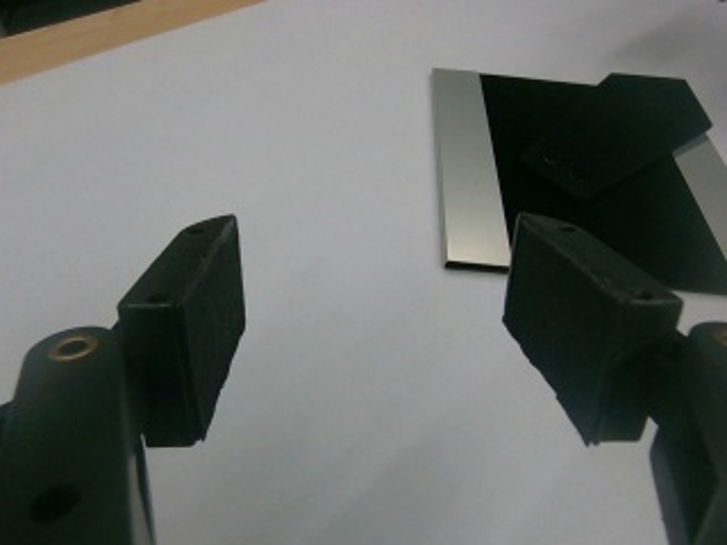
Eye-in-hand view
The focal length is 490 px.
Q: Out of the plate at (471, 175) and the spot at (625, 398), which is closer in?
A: The spot at (625, 398) is the nearer one.
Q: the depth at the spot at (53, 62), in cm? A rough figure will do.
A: That's 30 centimetres.
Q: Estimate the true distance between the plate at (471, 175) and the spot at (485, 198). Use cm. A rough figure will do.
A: Roughly 2 centimetres.
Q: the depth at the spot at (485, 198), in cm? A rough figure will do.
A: About 25 centimetres.
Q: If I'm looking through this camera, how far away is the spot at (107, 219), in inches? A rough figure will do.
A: I'd say 9 inches.
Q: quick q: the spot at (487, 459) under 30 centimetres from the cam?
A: Yes
